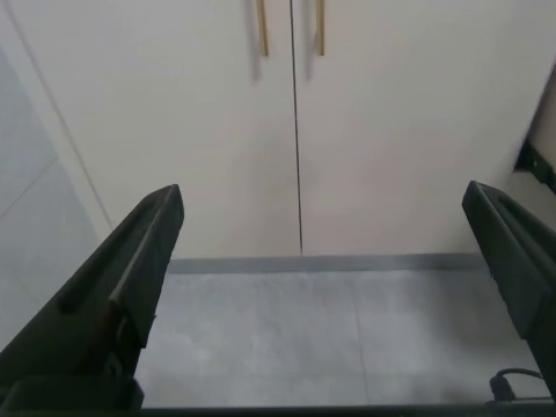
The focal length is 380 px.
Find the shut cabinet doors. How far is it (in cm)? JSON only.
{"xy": [415, 116], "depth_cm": 64.3}
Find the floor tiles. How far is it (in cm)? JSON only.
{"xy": [311, 336], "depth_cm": 84.4}
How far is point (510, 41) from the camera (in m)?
0.56
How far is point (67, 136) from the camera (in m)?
0.65
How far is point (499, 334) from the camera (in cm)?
82.9
